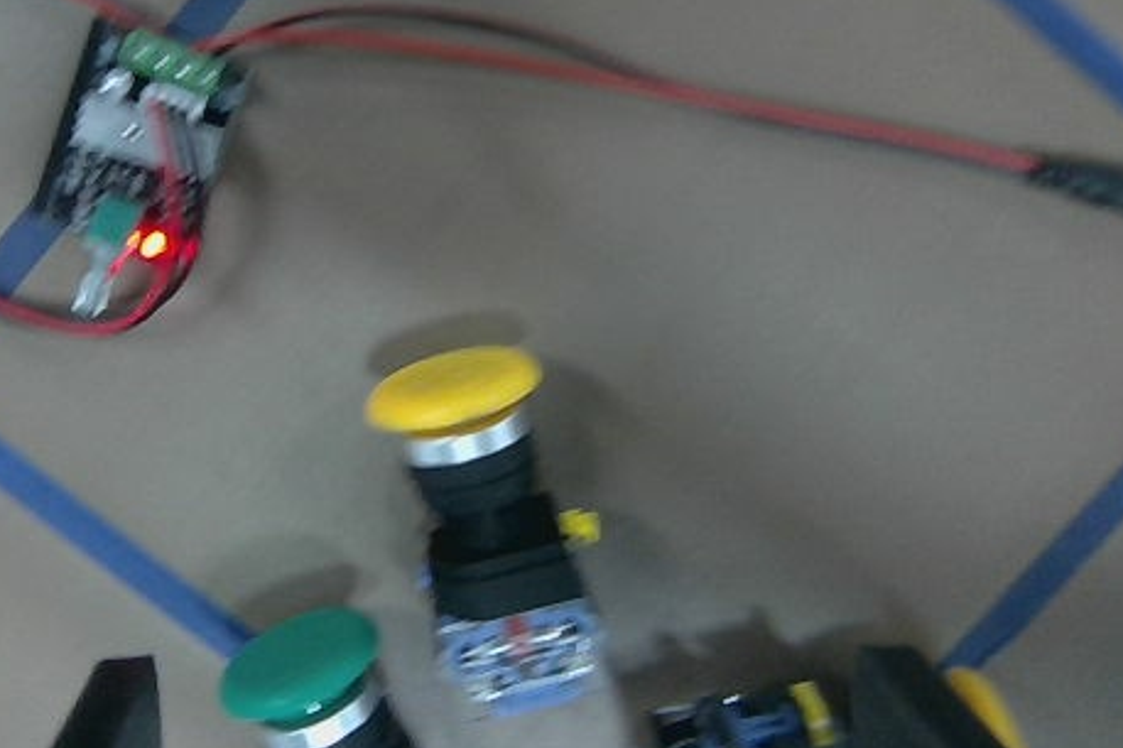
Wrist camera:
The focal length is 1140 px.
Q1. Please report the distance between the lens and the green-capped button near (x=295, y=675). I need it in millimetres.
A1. 247 mm

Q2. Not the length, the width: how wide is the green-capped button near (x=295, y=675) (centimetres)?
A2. 3.6 cm

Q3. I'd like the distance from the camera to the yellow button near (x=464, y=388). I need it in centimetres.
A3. 23.7 cm

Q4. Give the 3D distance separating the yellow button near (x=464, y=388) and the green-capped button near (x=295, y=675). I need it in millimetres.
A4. 74 mm

